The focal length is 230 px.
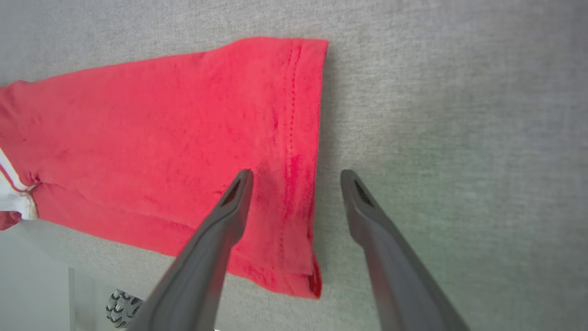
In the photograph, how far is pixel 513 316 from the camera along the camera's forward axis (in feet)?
0.31

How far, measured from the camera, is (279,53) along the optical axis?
10.8cm

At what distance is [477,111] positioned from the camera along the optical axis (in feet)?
0.31

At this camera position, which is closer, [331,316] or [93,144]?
[331,316]

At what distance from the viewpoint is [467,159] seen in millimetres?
97

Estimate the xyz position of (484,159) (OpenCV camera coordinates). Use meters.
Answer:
(0.083, -0.002, 0.095)

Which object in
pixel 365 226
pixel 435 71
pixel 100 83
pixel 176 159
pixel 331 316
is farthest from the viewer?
pixel 100 83

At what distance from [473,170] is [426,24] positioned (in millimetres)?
68

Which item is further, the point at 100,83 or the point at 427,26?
the point at 100,83

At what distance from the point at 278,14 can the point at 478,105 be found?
0.11 metres

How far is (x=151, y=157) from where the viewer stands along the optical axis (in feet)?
0.51

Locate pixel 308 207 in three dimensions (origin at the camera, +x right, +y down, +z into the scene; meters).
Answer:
(0.008, 0.021, 0.111)

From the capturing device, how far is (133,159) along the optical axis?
162mm

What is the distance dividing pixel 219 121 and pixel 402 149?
3.89 inches

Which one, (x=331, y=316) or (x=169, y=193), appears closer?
(x=331, y=316)

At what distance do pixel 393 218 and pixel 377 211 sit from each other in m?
0.03

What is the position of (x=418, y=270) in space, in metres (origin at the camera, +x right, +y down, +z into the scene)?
(0.036, 0.030, 0.063)

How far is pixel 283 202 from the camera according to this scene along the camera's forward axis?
0.380 ft

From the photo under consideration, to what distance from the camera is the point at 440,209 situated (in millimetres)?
102

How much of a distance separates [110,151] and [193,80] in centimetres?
9.7

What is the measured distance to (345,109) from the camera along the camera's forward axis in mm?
113

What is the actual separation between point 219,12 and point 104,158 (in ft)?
0.46

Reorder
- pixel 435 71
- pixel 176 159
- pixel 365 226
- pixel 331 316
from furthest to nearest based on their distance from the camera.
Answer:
pixel 176 159 > pixel 331 316 > pixel 435 71 > pixel 365 226
